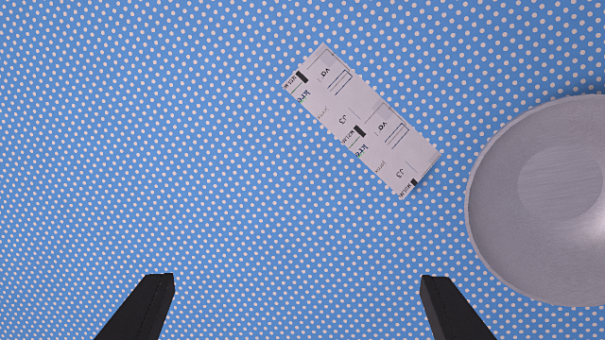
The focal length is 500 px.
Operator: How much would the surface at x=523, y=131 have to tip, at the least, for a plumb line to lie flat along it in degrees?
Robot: 46
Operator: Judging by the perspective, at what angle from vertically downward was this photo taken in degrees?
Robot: 19
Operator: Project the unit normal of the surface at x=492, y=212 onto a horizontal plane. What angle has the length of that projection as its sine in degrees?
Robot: 43
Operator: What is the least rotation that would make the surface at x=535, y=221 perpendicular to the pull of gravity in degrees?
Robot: 11
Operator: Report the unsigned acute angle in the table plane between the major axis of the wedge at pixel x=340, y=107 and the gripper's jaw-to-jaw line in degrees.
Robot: 41
